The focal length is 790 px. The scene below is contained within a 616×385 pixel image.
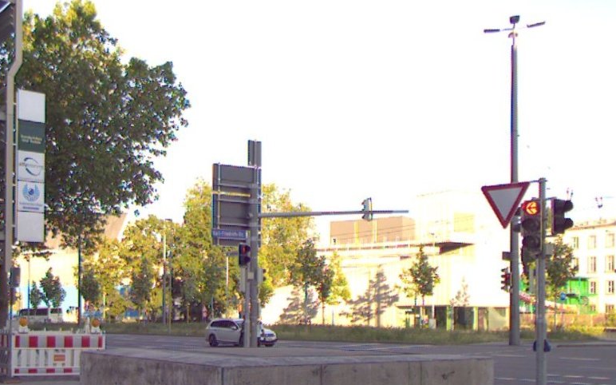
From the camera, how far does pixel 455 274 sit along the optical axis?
262 ft

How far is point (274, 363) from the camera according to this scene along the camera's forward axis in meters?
7.86

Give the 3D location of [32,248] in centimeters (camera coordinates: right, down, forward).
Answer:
(-1774, 332, 4878)

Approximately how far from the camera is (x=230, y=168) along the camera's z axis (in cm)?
2834

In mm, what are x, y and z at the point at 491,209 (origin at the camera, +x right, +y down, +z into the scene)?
(3048, 317, 14000)

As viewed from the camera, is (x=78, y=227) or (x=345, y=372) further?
(x=78, y=227)

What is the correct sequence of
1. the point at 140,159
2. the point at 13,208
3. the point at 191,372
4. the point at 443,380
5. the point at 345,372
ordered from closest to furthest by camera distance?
1. the point at 191,372
2. the point at 345,372
3. the point at 443,380
4. the point at 13,208
5. the point at 140,159

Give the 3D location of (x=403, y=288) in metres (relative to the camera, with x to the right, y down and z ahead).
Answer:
(8.75, 8.69, 75.19)

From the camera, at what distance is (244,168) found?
94.2 ft

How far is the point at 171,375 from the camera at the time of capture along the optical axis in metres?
8.10

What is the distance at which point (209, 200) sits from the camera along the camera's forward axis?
91.1 feet

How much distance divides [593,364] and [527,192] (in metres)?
10.6

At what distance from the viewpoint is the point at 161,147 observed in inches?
1377

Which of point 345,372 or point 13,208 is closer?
point 345,372

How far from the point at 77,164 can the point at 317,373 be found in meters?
26.0

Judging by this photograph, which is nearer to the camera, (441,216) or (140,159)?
(140,159)

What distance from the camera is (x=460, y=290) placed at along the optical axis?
80158mm

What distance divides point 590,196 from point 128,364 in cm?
3871

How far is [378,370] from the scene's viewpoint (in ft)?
28.5

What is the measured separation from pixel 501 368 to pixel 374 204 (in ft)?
42.2

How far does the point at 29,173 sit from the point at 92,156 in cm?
565

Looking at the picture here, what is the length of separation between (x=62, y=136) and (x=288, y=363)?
30.1 meters

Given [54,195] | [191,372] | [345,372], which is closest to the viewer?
[191,372]
